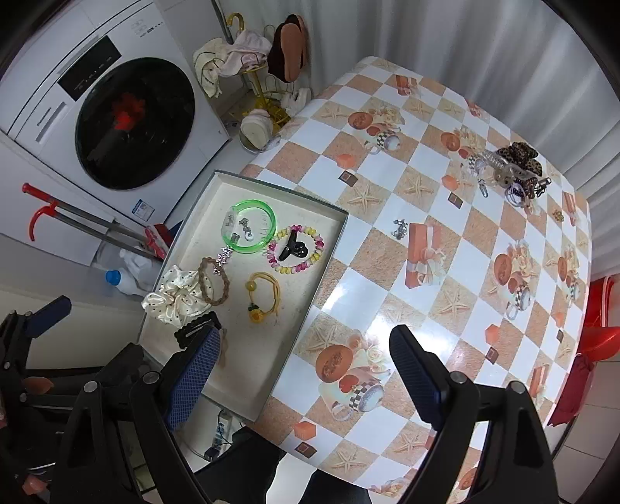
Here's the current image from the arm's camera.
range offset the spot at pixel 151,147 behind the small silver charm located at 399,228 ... 362 mm
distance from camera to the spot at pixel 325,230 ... 321 mm
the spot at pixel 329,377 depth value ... 282 mm
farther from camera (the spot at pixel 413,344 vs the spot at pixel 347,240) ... the spot at pixel 347,240
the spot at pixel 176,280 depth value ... 285 mm
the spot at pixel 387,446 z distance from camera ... 246 mm
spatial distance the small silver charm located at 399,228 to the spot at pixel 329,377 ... 224 mm
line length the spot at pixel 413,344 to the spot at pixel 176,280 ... 291 mm
